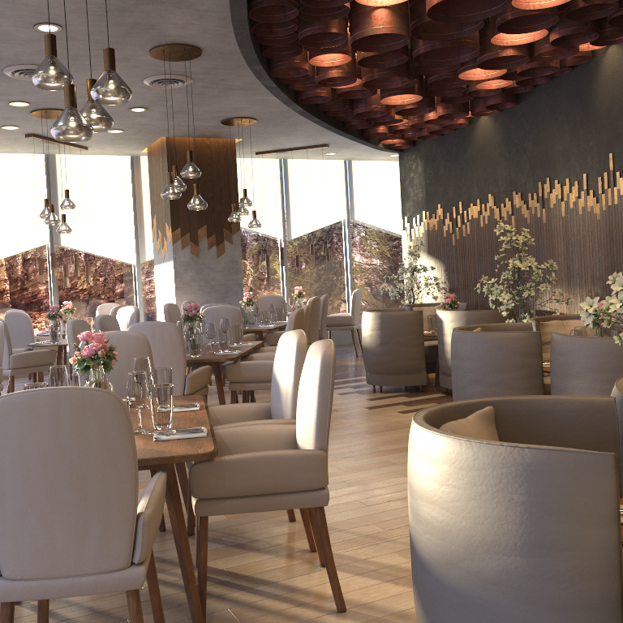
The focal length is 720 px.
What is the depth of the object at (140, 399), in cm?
288.4
